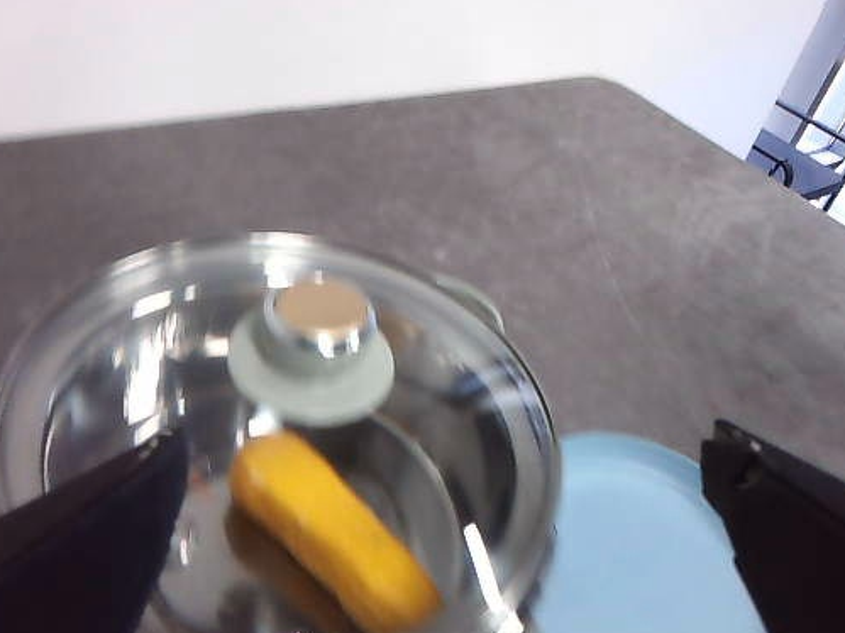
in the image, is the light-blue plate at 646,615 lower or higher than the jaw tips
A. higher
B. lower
B
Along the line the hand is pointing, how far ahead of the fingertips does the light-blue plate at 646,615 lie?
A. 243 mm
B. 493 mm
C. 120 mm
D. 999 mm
A
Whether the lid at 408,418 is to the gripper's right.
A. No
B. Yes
A
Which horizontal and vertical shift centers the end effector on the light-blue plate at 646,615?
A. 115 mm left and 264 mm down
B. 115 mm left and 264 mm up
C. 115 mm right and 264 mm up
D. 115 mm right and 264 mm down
D
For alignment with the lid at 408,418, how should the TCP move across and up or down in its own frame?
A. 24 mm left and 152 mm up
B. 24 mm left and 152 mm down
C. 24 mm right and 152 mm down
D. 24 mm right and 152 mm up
B
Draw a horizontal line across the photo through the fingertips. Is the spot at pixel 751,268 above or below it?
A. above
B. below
A
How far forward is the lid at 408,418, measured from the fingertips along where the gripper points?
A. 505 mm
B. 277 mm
B
